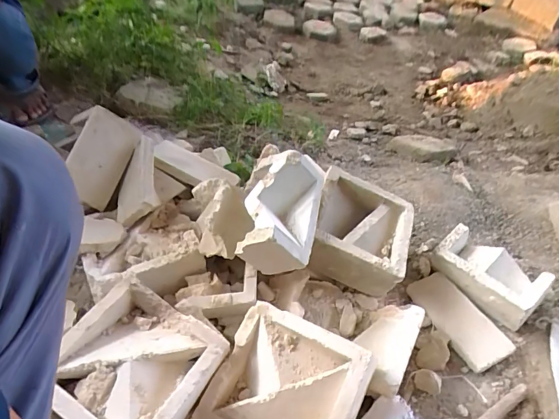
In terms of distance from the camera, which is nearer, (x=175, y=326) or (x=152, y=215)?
(x=175, y=326)

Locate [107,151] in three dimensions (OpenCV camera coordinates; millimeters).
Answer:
(-337, -114, 781)

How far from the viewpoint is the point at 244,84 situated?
5.893 feet

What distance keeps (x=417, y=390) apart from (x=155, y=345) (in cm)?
45.3

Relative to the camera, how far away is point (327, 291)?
31.62 inches

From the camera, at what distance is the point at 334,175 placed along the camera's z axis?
2.770 ft

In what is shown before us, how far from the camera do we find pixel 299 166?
0.742m

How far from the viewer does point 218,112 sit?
126.0 centimetres

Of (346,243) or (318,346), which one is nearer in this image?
(318,346)

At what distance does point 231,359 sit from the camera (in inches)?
24.22

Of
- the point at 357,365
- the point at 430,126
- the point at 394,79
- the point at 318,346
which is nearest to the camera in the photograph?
the point at 357,365

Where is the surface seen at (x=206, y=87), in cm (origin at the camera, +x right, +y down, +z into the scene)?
(-24.8, -41.4, 135.1)

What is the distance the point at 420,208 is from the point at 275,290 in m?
0.467

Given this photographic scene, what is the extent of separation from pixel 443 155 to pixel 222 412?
125.4cm

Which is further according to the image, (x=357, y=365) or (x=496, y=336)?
(x=496, y=336)

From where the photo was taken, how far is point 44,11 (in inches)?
52.59

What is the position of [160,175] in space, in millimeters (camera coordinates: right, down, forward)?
(-250, -71, 839)

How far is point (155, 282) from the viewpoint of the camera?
0.696 meters

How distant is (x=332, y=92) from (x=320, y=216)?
1728 millimetres

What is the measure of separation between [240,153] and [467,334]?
2.350 feet

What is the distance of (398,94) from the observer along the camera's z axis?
2.272m

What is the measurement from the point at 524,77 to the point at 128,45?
6.288 feet

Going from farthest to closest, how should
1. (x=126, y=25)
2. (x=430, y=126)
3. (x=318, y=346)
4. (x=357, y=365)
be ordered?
(x=430, y=126) → (x=126, y=25) → (x=318, y=346) → (x=357, y=365)
